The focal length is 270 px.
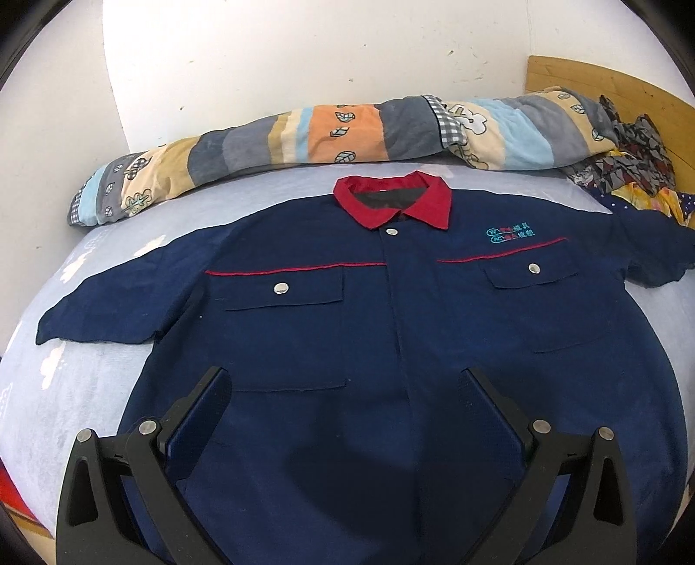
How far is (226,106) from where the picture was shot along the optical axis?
0.852 m

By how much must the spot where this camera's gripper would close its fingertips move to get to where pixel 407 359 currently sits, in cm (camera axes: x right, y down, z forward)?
(4.8, 1.8, 6.8)

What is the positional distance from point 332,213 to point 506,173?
44.2 centimetres

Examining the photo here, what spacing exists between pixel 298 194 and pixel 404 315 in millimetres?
342

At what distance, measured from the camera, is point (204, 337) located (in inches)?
9.14

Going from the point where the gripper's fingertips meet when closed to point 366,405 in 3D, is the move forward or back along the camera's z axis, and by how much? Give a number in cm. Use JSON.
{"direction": "forward", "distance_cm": 4.5}

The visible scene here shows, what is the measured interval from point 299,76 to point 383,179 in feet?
2.608

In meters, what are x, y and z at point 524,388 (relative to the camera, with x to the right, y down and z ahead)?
(0.138, 0.075, 0.162)

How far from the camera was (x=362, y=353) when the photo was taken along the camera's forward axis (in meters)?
0.208

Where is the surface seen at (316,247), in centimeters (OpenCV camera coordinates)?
(-3.4, -5.1, 31.4)

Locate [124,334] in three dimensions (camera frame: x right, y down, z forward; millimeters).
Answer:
(-279, 55, 247)

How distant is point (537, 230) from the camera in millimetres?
283

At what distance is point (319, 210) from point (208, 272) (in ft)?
0.606

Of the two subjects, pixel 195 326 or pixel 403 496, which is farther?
pixel 195 326

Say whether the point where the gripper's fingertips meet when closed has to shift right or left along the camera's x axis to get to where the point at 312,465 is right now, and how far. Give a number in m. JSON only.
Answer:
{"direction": "left", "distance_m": 0.021}

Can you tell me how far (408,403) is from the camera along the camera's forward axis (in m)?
0.173

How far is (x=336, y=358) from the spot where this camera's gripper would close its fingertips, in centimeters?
8.0

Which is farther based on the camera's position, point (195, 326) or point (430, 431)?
point (195, 326)

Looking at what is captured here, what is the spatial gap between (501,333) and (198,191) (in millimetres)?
734

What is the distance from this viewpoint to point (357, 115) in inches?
20.94

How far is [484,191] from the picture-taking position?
39.8cm

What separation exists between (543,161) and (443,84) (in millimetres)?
698

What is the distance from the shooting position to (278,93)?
848 mm

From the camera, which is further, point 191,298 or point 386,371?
point 191,298

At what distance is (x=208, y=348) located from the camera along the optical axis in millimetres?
223

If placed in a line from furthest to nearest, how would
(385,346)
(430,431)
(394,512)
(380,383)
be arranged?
(385,346) → (380,383) → (430,431) → (394,512)

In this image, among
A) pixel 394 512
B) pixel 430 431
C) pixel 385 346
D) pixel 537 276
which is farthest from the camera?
pixel 537 276
